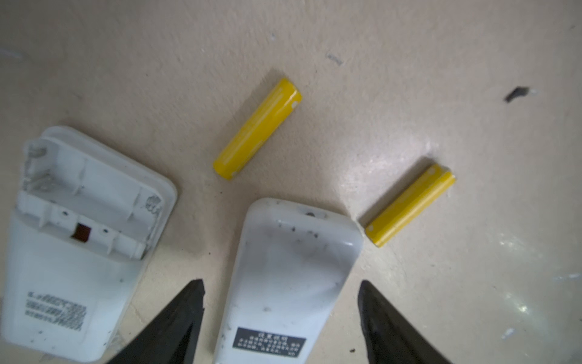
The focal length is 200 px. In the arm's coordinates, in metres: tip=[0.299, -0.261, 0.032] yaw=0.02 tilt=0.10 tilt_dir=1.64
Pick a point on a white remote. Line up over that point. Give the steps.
White remote: at (292, 267)
Spot straight below the gripper: (277, 290)
Offset right in the picture ≈ 0.007 m
Offset up in the picture ≈ 0.012 m
Picture right, in the arm's axes = (cos(yaw), sin(yaw)) = (cos(0.02), sin(0.02)) = (1.000, 0.020)
Picture up, in the arm's axes = (-sin(yaw), cos(yaw)) = (-0.020, 1.000)
Move = offset right × picture right + offset up × picture up = 0.007 × (1.000, 0.020) + 0.012 × (-0.020, 1.000) = (0.007, 0.012) m
New position = tip + move = (0.299, -0.261) + (0.007, 0.012) = (0.306, -0.249) m
Length of the move = √(0.007² + 0.012²) = 0.014 m
Lined up already (within 0.02 m)? 0.014 < 0.02, so yes
